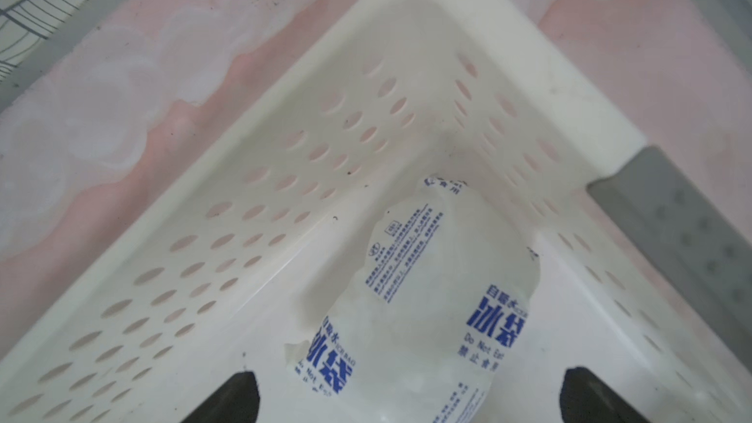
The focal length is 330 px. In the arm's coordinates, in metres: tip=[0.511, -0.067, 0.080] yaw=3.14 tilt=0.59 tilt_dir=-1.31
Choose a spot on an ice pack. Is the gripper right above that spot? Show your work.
Ice pack: pixel (429, 310)
Where the gripper would land: (418, 361)
Gap right in the image ≈ 0.004 m
Gap up in the image ≈ 0.016 m
Image right, in the arm's axes = (cos(yaw), sin(yaw)) = (cos(3.14), sin(3.14)) = (-1.000, 0.002)
Image up, in the arm's axes = (-sin(yaw), cos(yaw)) = (-0.002, -1.000)
Move = gap right × image right + gap up × image up = 0.004 × (-1.000, 0.002) + 0.016 × (-0.002, -1.000) = (-0.004, -0.016) m
New position = tip + move = (0.511, -0.067) + (-0.004, -0.016) = (0.507, -0.083) m
Distance to move = √((-0.004)² + (-0.016)²) = 0.016 m
Lined up (within 0.02 m)? 0.016 < 0.02, so yes
